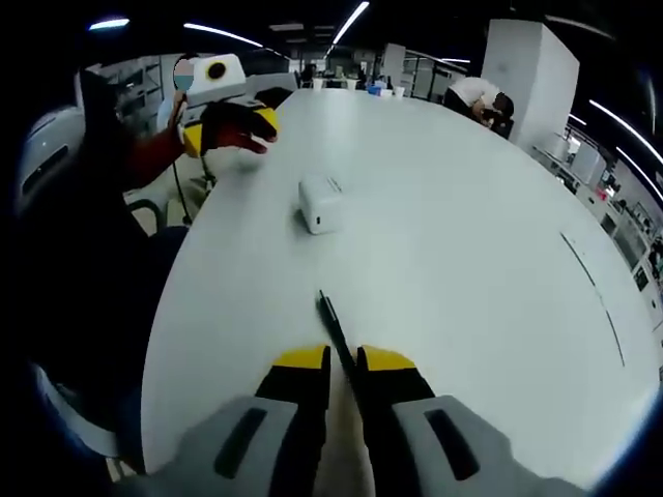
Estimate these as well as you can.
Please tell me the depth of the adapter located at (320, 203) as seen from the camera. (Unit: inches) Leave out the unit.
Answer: 7.0
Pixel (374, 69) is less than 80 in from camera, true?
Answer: No.
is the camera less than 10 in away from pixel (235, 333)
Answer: Yes.
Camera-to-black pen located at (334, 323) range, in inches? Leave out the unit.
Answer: 5.5
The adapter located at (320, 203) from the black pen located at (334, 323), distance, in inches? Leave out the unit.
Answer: 3.8
